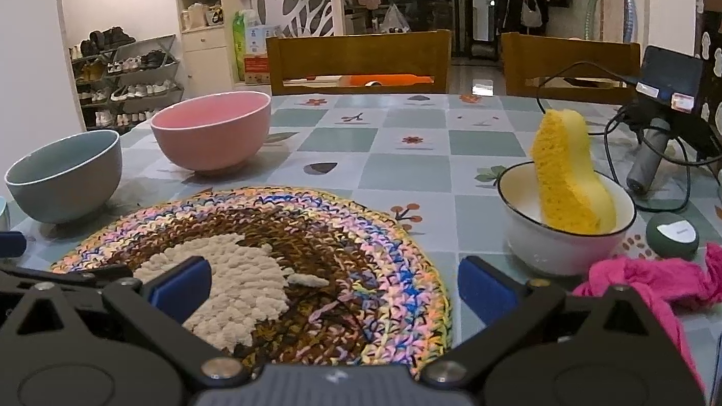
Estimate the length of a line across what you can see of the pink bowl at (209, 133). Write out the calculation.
Physical size ≈ 13.9 cm
Edge pixels: (158, 144), (270, 120)
Apparent size = √((270 − 158)² + (144 − 120)²) = 115 px
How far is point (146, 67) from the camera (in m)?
2.584
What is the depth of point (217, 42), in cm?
259.4
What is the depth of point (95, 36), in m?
2.514
